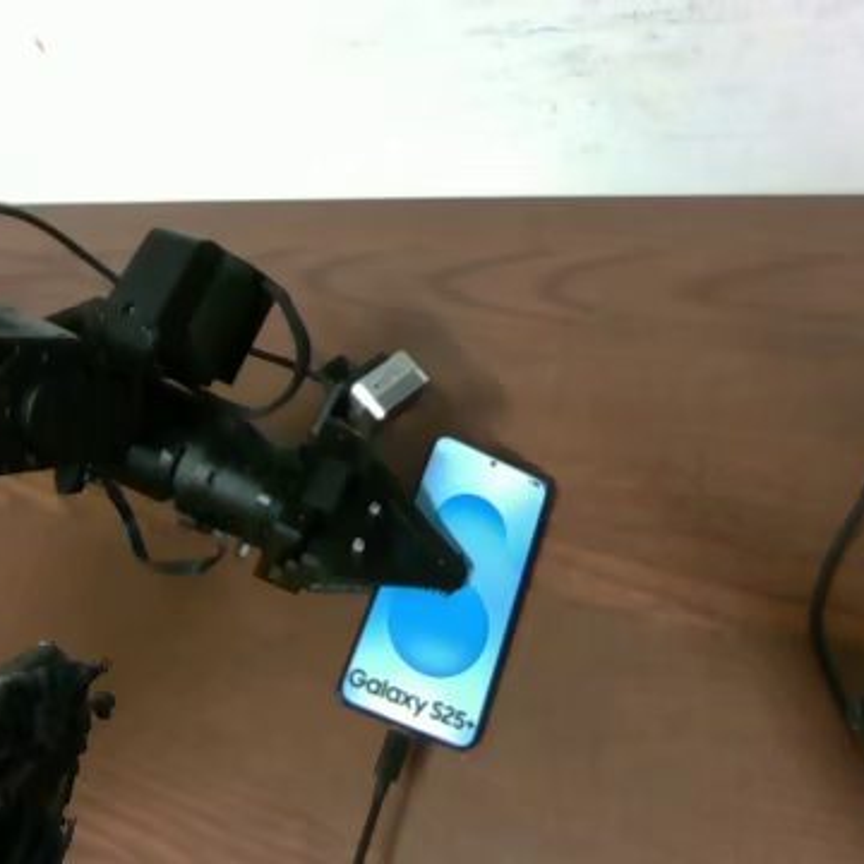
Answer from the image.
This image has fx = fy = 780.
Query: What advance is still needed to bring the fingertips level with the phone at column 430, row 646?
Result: That'd be 24.5 cm.
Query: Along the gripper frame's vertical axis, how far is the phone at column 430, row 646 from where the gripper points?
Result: Go 19.7 cm down.
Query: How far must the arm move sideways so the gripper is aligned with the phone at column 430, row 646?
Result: 1.4 cm to the left.
